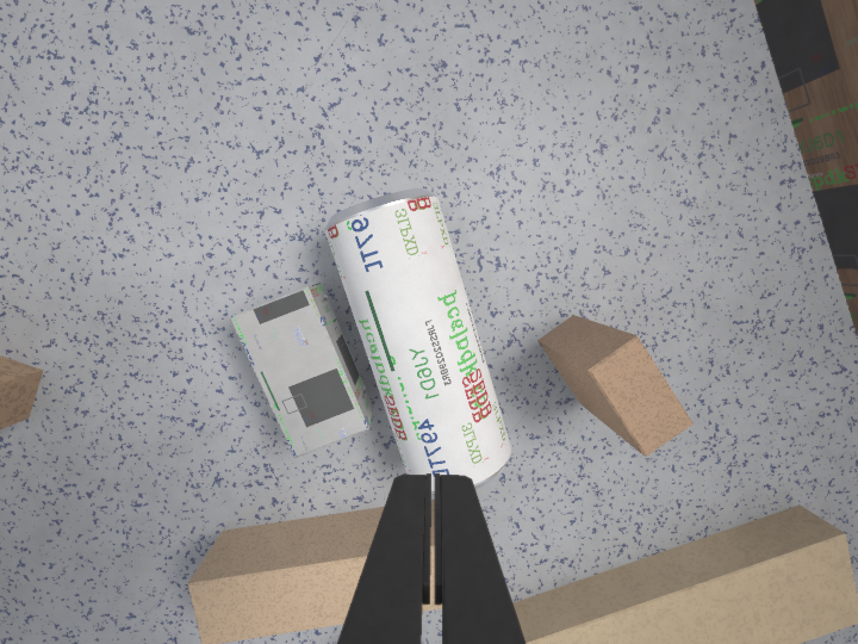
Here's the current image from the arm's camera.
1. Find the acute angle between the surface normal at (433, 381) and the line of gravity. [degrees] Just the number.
0
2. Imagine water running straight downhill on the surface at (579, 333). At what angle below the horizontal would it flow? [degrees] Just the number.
90
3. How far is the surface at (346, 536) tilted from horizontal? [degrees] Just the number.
90
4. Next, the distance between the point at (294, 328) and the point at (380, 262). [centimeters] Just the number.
5.3
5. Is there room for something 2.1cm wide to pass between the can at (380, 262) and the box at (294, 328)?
No
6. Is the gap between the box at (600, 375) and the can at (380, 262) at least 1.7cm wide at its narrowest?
Yes
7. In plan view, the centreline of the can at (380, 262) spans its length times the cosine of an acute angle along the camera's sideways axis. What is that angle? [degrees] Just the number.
73
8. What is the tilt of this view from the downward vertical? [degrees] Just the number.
9
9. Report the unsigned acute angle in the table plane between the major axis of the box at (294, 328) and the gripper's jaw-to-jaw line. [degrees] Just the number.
69
